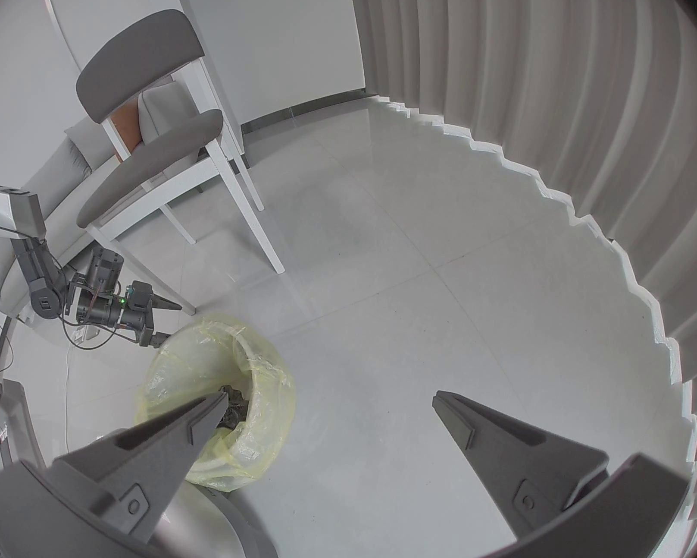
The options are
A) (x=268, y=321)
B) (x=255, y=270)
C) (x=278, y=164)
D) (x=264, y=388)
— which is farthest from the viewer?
(x=278, y=164)

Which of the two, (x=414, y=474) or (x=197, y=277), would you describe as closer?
(x=414, y=474)

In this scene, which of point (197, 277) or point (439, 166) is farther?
point (439, 166)

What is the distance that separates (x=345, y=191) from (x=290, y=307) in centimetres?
53.8

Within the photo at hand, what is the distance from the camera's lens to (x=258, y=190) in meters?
0.989

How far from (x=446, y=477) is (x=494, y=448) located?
1.548 ft

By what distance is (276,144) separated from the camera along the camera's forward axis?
1.317 meters

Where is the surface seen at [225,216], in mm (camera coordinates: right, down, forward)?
(-555, -287, 908)

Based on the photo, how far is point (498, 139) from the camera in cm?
91.2

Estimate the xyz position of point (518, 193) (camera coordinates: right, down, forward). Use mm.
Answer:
(708, -353, 778)

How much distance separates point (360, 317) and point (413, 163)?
30.93 inches

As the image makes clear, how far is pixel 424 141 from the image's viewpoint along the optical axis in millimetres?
1089

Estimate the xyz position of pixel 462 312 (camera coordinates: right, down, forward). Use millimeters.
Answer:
(291, 83, 538)

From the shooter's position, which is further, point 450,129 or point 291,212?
point 450,129

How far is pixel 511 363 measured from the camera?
448 mm

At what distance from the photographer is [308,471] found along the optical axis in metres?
0.371

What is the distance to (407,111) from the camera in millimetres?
1408

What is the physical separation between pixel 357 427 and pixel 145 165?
669 mm

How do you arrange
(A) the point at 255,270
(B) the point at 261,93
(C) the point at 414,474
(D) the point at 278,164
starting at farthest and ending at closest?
(B) the point at 261,93 > (D) the point at 278,164 > (A) the point at 255,270 > (C) the point at 414,474

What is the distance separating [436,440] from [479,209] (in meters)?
0.735

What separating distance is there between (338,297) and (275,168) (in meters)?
0.883

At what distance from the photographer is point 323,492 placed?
0.344 metres

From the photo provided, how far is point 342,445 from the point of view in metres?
0.401
